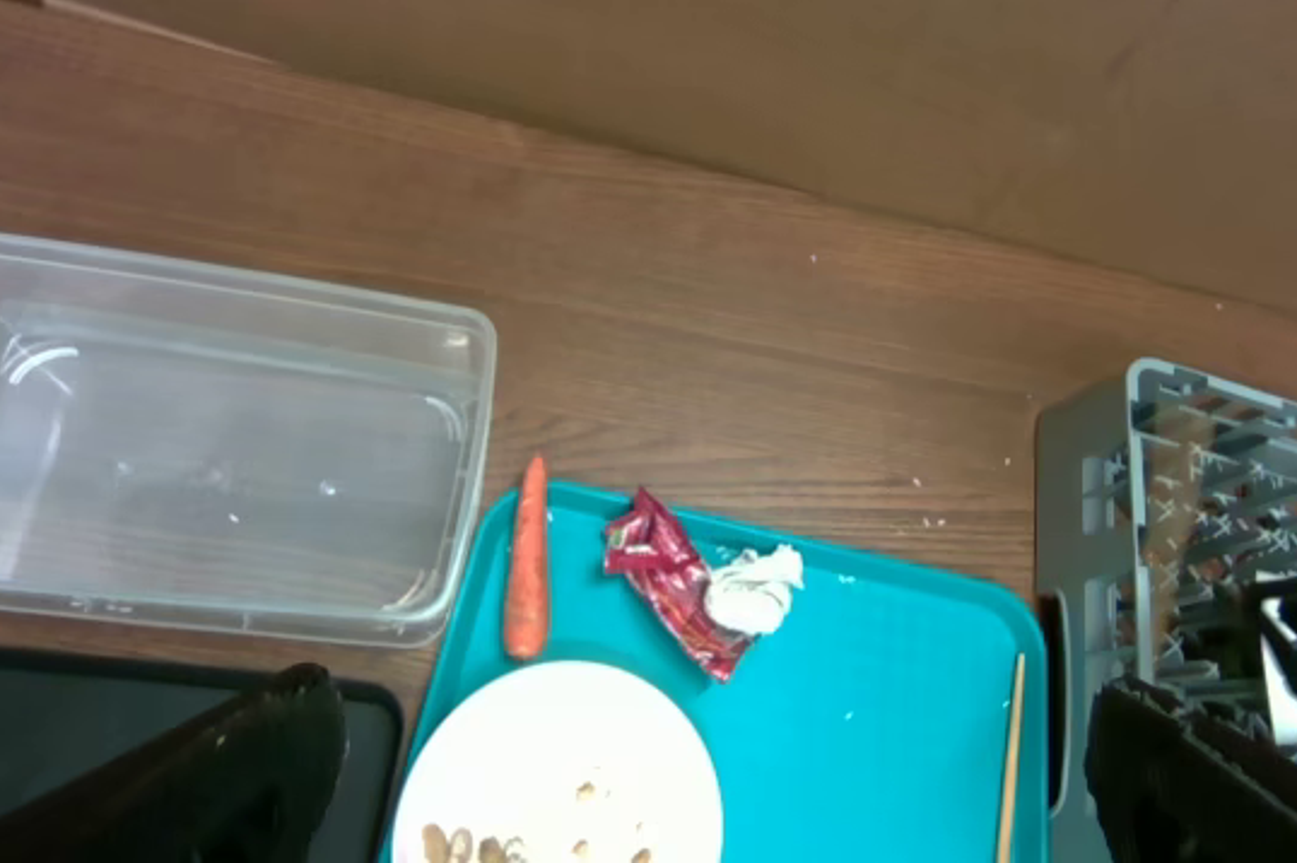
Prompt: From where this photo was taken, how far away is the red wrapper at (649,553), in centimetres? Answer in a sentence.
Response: The red wrapper at (649,553) is at a depth of 50.9 cm.

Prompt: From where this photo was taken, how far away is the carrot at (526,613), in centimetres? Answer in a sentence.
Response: The carrot at (526,613) is at a depth of 48.0 cm.

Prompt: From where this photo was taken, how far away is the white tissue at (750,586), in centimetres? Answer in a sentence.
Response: The white tissue at (750,586) is at a depth of 51.7 cm.

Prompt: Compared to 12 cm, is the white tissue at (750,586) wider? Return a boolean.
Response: false

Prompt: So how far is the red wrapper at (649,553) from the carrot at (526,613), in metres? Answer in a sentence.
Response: The carrot at (526,613) lies at a distance from the red wrapper at (649,553) of about 0.085 m.

